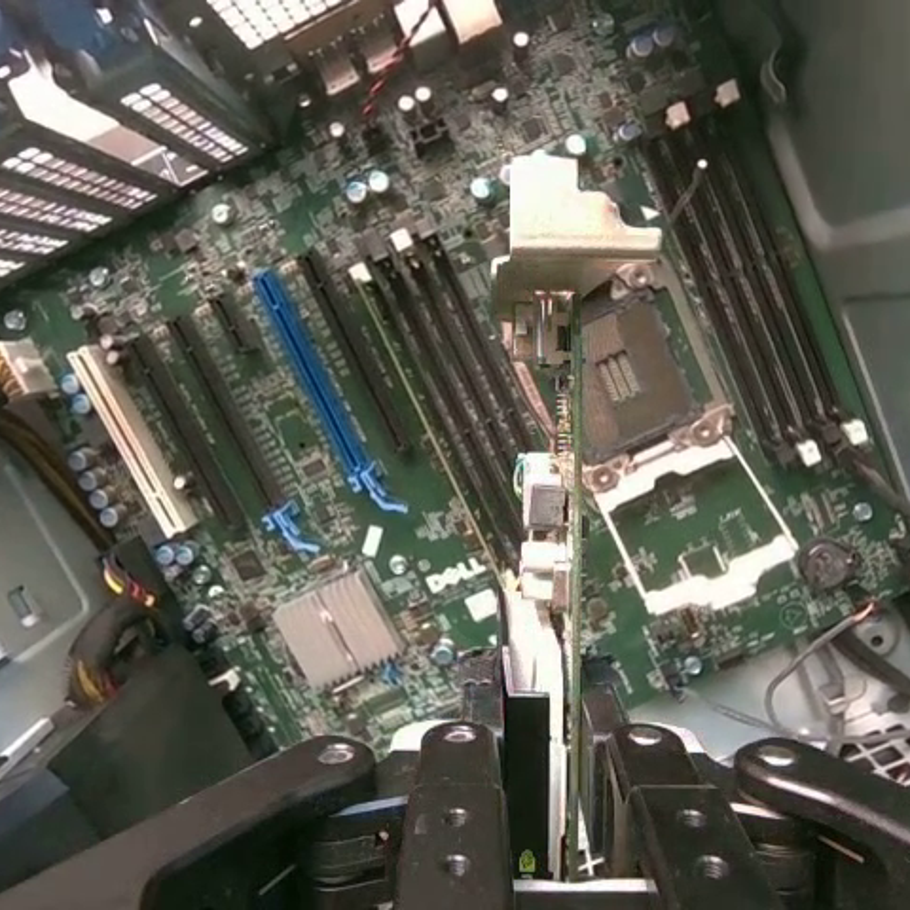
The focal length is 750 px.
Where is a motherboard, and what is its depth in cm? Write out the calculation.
Pixel: (298, 406)
Endpoints: (151, 549), (808, 257)
Apparent size = sqrt((808 - 151)^2 + (549 - 257)^2) = 719 px
Real size ≈ 30.7 cm
Distance from the camera = focal length * real size / apparent size = 750 * 30.7 / 719 = 32.0 cm
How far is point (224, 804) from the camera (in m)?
0.090
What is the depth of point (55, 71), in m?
0.194
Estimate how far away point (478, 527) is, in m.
0.307
